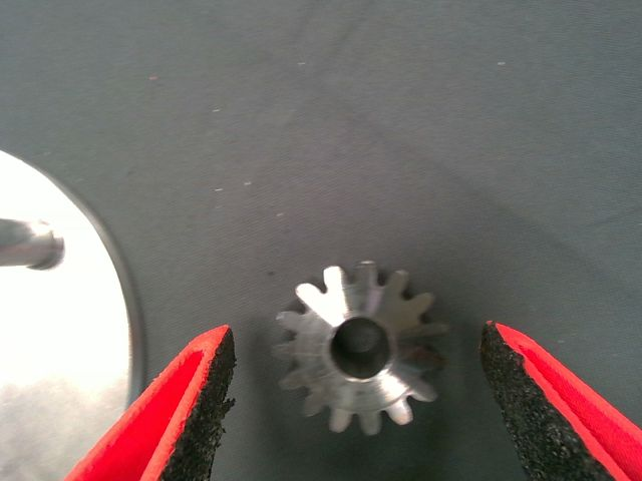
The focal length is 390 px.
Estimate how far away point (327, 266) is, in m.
0.118
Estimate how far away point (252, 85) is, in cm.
11.9
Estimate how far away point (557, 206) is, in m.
0.115
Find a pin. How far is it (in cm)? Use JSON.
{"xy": [29, 245], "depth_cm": 10.4}
